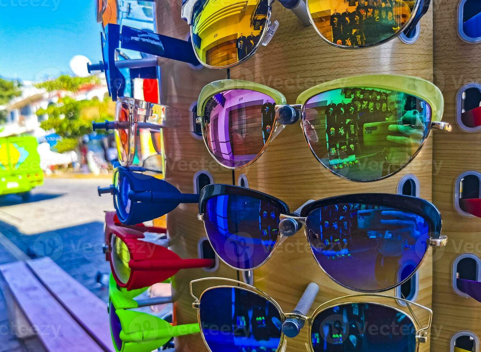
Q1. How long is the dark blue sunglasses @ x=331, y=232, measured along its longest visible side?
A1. 0.135 metres

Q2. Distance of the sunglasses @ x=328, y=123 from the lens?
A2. 0.183 metres

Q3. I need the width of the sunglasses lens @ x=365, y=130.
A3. 0.061 metres

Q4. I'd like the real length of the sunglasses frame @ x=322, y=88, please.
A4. 0.115 metres

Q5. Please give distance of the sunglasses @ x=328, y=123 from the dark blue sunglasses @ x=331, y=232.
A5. 0.060 metres

